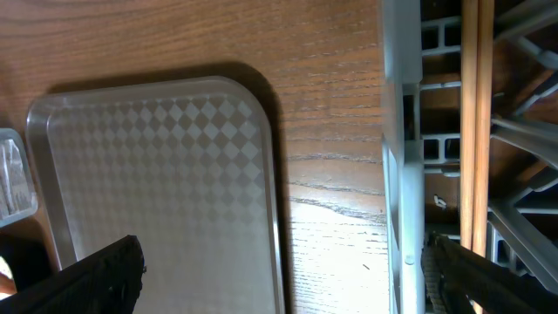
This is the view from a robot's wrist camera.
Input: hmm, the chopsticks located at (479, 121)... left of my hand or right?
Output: With the gripper as reference, the chopsticks located at (479, 121) sits to the right.
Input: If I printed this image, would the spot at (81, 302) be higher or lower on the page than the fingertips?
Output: The spot at (81, 302) is lower in the image.
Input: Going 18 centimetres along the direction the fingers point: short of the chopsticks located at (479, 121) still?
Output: No
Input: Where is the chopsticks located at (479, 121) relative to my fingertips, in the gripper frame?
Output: The TCP reaches the chopsticks located at (479, 121) after a tool-frame translation of 11.1 centimetres right, 2.4 centimetres up and 7.6 centimetres forward.
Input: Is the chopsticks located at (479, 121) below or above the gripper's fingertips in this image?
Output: The chopsticks located at (479, 121) appears above the gripper's fingertips in the image.
